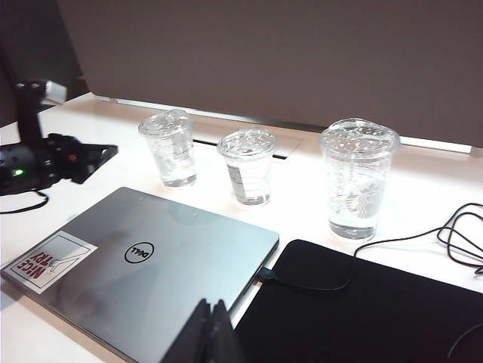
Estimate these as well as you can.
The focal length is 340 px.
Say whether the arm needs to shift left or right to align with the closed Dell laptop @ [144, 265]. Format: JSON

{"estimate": "left"}

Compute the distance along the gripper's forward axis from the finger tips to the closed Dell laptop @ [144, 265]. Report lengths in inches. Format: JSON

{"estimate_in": 10.3}

